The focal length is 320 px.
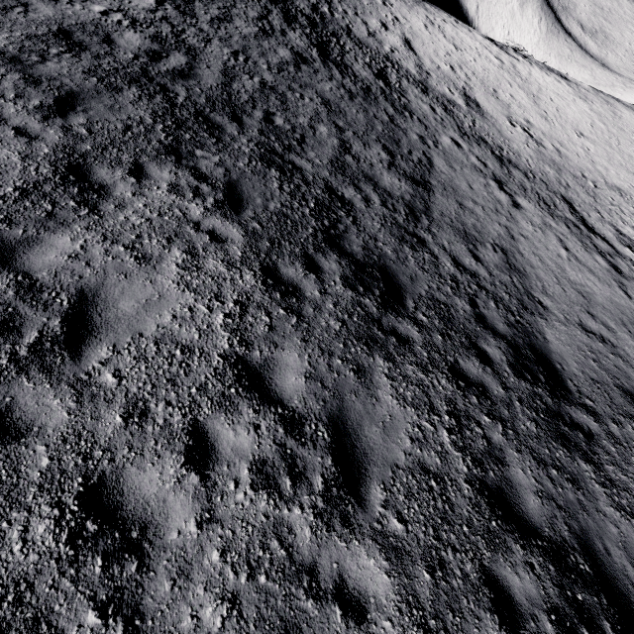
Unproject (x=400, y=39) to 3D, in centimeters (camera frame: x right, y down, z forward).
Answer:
(559, -1856, 2117)

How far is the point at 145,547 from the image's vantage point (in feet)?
10.4

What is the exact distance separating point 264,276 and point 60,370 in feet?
10.8

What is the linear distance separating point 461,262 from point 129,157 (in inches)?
344

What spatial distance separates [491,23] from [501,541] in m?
110

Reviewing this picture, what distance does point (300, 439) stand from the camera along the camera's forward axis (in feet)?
14.2

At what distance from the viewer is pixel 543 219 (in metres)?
13.8

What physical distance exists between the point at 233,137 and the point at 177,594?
31.3ft

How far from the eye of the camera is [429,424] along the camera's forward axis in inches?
205

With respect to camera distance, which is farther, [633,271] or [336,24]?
[336,24]

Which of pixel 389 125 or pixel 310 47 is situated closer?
pixel 389 125

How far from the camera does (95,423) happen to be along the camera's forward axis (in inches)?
146

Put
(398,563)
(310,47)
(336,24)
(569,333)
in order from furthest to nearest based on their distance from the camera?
(336,24), (310,47), (569,333), (398,563)

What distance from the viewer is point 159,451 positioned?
12.2 feet

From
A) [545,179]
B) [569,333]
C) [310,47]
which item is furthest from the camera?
[545,179]

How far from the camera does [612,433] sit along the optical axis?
6.53 m

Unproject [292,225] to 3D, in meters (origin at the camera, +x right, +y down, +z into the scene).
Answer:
(-0.56, -2.12, 7.34)

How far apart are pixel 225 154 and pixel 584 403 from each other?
10.3m

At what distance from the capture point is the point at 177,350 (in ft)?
15.0

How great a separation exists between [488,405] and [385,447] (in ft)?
8.19

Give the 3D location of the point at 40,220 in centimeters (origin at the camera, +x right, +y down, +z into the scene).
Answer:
(-449, -157, 514)

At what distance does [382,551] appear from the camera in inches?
150

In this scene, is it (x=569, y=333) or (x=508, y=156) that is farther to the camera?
(x=508, y=156)
